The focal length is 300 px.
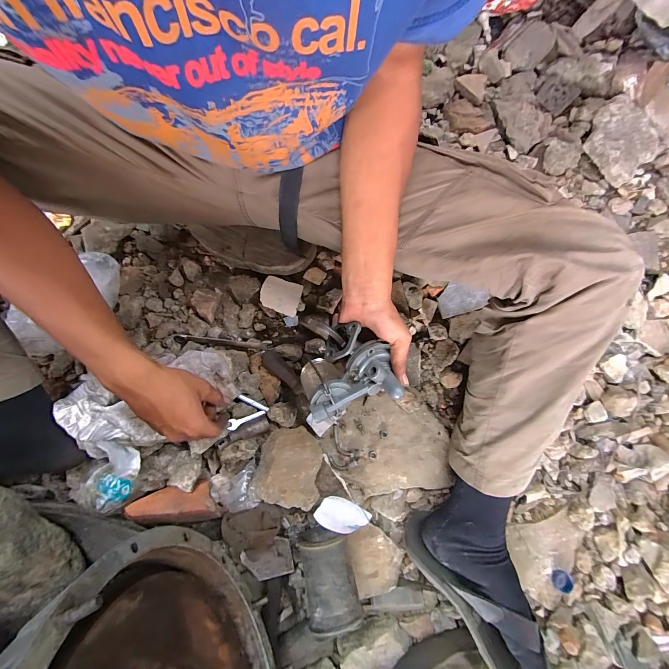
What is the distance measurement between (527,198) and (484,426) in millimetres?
283

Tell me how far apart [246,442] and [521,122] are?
2.596ft

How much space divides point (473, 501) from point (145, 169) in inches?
23.95

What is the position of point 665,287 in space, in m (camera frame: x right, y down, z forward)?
(0.607, -0.086, 0.557)

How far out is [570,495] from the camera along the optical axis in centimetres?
52.5

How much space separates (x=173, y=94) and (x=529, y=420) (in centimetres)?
49.8

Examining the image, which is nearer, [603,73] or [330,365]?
[330,365]

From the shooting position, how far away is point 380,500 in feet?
1.658

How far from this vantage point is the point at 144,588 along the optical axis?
29.7 centimetres

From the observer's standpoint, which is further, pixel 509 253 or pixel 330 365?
pixel 330 365

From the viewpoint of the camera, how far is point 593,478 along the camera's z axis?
0.527 m

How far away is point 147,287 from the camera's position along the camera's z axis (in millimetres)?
549

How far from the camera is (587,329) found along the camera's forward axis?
0.336 m

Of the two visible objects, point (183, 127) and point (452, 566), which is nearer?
point (183, 127)

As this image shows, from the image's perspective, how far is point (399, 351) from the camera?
363 mm

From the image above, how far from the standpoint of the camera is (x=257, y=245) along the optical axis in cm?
50.8

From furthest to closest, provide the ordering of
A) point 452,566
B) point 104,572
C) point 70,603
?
1. point 452,566
2. point 104,572
3. point 70,603

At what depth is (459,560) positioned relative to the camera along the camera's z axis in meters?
0.441

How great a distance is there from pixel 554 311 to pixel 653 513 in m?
0.474

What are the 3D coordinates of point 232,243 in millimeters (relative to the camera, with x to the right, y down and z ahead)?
(-172, -153, 512)

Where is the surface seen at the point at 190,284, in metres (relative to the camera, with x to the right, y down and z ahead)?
(-0.266, -0.092, 0.560)

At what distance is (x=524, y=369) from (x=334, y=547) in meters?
0.360

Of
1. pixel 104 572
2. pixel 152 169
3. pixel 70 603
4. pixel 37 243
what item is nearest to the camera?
pixel 70 603
